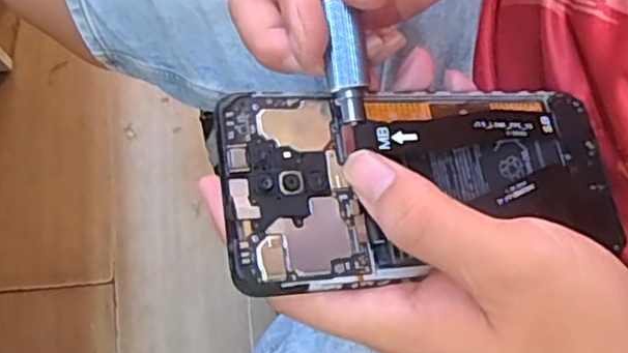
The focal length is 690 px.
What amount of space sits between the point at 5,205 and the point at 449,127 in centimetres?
88.6

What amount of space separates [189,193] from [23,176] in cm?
25.0

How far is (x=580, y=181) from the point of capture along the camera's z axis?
0.283 metres

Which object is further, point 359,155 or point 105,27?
point 105,27

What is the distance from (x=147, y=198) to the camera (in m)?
1.003

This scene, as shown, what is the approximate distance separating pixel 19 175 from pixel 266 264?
87.7 centimetres

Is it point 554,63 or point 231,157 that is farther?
point 554,63

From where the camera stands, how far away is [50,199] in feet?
3.280

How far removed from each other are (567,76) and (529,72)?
25mm

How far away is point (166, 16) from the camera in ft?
1.543

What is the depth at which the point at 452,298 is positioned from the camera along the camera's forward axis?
23.2 centimetres

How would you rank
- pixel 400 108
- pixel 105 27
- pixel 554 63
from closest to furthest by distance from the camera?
1. pixel 400 108
2. pixel 554 63
3. pixel 105 27

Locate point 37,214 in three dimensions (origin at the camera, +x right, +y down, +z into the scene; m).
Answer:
(-0.406, 0.056, 0.994)

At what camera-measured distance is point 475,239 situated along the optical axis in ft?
0.734

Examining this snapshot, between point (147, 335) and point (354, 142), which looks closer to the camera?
point (354, 142)

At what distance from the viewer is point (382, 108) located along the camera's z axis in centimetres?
26.5

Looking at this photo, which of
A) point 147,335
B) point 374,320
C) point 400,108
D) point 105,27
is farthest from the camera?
point 147,335

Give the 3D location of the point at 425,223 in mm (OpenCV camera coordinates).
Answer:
(36, 15, 224)

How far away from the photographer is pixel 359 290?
0.795ft

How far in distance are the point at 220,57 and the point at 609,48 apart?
0.263 meters

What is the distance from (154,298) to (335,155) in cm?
77.4

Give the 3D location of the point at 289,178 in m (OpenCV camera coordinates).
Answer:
(-0.009, 0.001, 0.242)

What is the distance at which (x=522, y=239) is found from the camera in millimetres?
225
